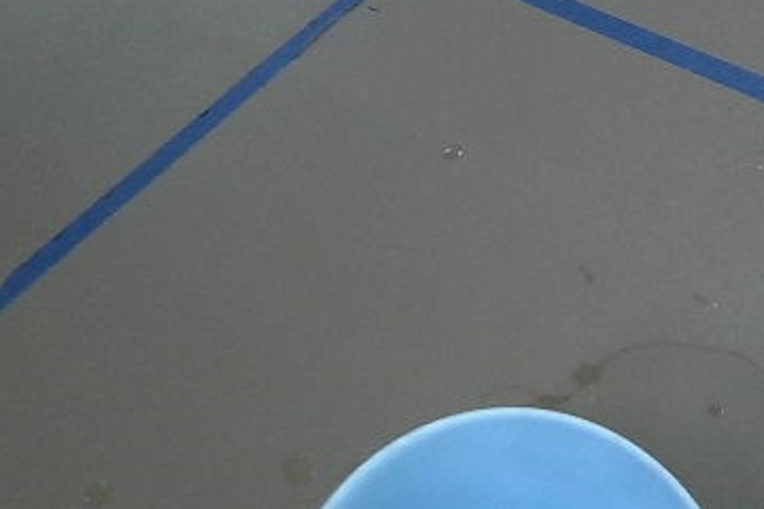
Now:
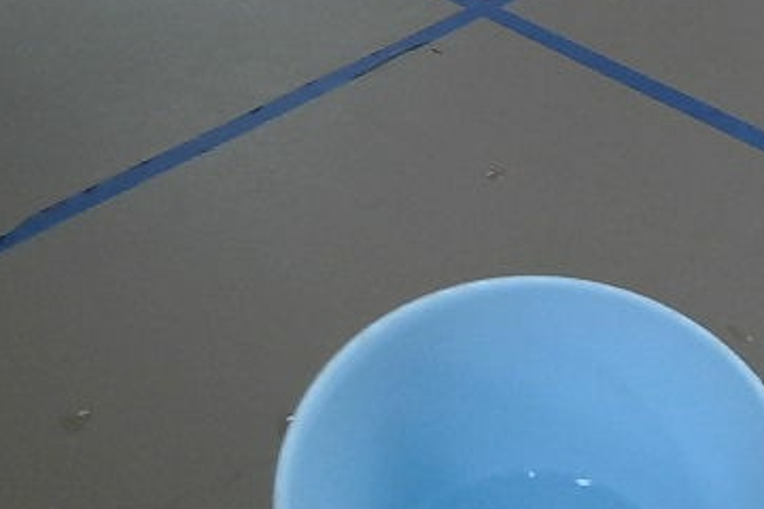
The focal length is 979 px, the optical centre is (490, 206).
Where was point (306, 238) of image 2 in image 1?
[279, 257]
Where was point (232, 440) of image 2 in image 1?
[246, 490]
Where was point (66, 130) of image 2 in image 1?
[23, 167]
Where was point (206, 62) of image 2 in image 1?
[145, 61]
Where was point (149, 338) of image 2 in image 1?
[150, 393]
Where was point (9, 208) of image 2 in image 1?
out of view
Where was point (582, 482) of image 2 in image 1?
out of view
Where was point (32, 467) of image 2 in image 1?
out of view
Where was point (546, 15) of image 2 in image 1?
out of view
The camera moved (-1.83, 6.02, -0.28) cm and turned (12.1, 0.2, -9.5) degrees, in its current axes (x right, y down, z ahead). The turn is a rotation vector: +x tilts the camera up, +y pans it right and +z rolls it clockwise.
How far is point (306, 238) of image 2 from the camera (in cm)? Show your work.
Same point in image 1: (279, 257)
Lens distortion: small
Corrected for the turn = (279, 257) rotated by (-12.1, -0.2, 9.5) degrees = (246, 431)
Disparity in y = 431 - 238 = 193 px
Pixels from centre = 431 - 206 = 225 px
Depth = (focal length * move down - pixels from centre * move ahead) / disparity = (979 * 6.02 - 225 * (-0.28)) / 193 = (5893.58 - (-63)) / 193 = 5956.58 / 193 = 30.9 cm
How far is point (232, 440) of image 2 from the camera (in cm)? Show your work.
Same point in image 1: (246, 490)
Lens distortion: small
Corrected for the turn = (246, 490) rotated by (-12.1, -0.2, 9.5) degrees = (156, 681)
Disparity in y = 681 - 440 = 241 px
Pixels from centre = 681 - 206 = 475 px
Depth = (focal length * move down - pixels from centre * move ahead) / disparity = (979 * 6.02 - 475 * (-0.28)) / 241 = (5893.58 - (-133)) / 241 = 6026.58 / 241 = 25.0 cm
